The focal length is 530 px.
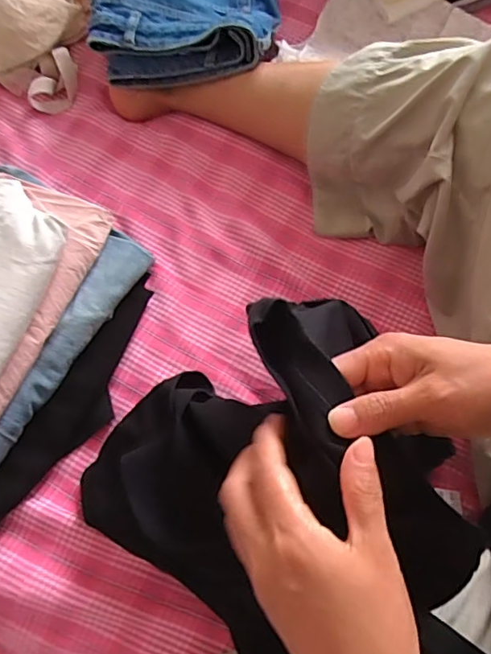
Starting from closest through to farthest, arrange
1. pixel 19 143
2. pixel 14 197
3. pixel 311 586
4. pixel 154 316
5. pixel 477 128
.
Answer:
1. pixel 311 586
2. pixel 477 128
3. pixel 14 197
4. pixel 154 316
5. pixel 19 143

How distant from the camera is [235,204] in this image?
59.2 cm

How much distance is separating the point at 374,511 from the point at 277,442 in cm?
6.3

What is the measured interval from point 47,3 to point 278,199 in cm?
36.2

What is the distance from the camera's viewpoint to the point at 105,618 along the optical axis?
1.475ft

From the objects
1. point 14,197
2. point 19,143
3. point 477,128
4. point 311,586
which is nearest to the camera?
point 311,586

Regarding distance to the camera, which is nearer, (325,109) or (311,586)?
(311,586)

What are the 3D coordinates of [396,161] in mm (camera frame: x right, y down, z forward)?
(144, -157, 507)

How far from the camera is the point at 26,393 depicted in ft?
1.53

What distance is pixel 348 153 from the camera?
52.1 centimetres

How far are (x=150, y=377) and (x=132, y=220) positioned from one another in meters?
0.18

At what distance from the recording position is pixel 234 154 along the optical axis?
0.62 m

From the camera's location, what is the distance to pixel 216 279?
56.8cm

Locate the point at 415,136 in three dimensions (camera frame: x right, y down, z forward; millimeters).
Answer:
(153, -171, 479)

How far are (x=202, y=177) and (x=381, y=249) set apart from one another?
0.711ft

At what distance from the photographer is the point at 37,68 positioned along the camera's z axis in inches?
25.45

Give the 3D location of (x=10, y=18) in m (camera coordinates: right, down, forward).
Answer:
(-0.266, -0.350, 0.624)

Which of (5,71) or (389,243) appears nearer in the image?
(389,243)

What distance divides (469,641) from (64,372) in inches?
15.25

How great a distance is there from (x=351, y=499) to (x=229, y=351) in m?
0.29

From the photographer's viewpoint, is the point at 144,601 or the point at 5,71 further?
the point at 5,71

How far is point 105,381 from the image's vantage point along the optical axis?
526 mm

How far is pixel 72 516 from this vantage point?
0.49m
